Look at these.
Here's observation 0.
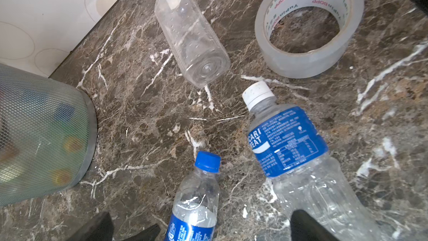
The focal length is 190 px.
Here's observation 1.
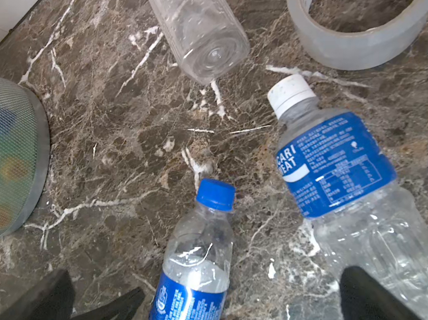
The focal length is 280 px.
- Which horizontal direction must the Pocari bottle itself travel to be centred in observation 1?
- left
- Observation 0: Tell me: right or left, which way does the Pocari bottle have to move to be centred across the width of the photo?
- left
